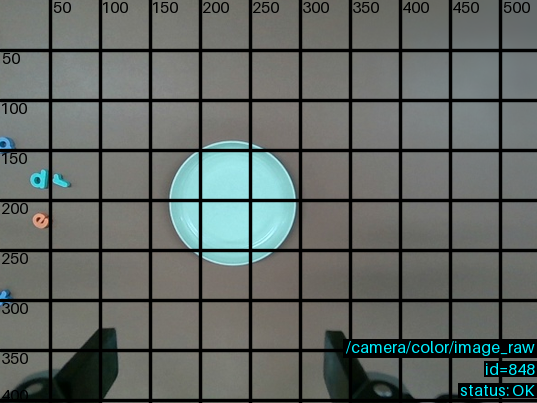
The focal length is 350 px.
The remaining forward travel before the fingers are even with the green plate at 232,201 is sixteen inches.
